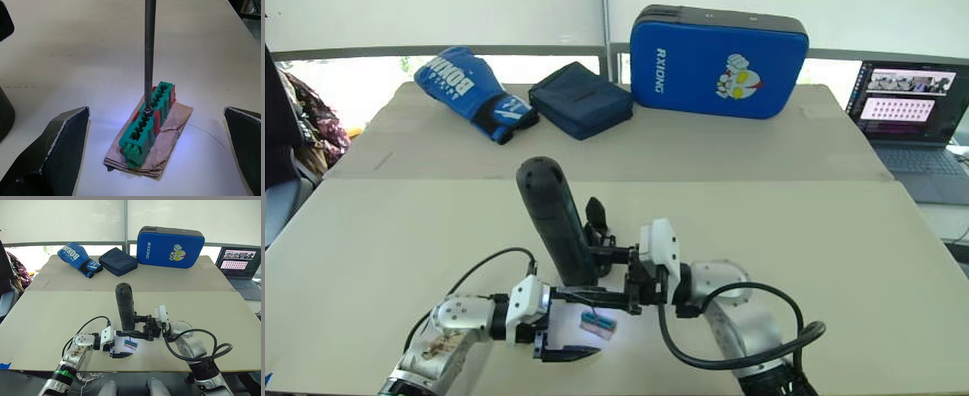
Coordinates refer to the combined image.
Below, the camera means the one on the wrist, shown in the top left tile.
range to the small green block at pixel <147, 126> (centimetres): 9
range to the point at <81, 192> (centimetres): 9
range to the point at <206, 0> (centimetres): 24
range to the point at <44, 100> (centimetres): 12
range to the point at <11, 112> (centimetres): 11
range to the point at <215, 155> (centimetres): 10
